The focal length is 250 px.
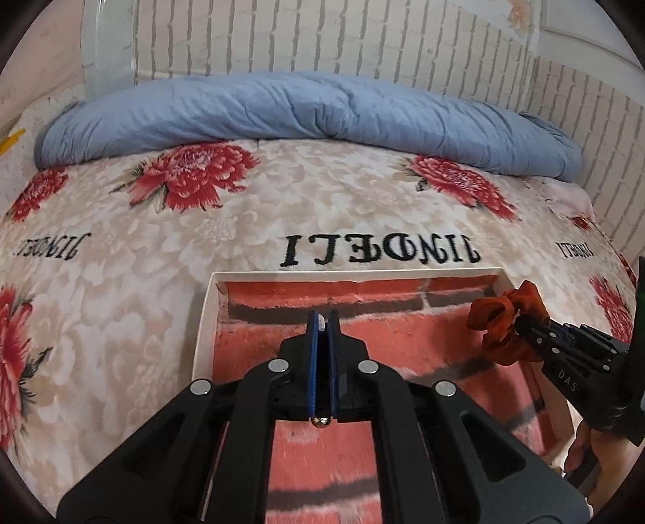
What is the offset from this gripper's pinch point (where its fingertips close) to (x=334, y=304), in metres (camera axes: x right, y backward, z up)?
(0.012, -0.100, -0.010)

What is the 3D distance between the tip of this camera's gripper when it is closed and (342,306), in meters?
0.102

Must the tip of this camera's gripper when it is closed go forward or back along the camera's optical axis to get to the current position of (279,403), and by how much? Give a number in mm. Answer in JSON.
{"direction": "back", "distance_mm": 71}

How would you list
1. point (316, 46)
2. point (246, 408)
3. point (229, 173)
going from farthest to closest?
point (316, 46) → point (229, 173) → point (246, 408)

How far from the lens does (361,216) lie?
338 millimetres

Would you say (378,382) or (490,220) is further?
(490,220)

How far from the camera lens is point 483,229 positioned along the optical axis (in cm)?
35.6

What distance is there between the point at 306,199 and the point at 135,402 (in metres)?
0.325

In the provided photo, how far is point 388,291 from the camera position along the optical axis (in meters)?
0.242

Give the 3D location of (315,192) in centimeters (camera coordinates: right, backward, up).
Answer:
(-1.1, -37.0, 9.8)

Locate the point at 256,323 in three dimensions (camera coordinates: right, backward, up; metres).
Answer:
(-0.057, -0.205, -0.058)

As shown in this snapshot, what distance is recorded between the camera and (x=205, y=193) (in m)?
0.345

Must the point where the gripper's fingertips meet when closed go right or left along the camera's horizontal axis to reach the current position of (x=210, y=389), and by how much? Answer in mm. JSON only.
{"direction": "left", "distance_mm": 31}

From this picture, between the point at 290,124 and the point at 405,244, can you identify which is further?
the point at 290,124

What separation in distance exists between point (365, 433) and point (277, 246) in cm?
21.2

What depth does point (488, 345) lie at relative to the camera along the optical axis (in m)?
0.184

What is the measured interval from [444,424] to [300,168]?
1.401ft

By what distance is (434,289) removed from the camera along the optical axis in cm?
25.3

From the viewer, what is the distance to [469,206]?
1.316 feet

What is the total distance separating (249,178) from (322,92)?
0.296 metres

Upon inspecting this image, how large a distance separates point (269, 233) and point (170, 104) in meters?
0.462

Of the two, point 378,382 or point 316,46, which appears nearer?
point 378,382

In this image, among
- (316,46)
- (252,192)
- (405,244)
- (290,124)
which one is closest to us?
(405,244)

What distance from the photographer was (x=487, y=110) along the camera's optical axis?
59.0 cm

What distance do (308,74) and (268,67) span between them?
0.291 metres

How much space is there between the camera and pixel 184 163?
1.316ft

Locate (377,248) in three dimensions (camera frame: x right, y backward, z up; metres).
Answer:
(0.067, -0.295, 0.009)
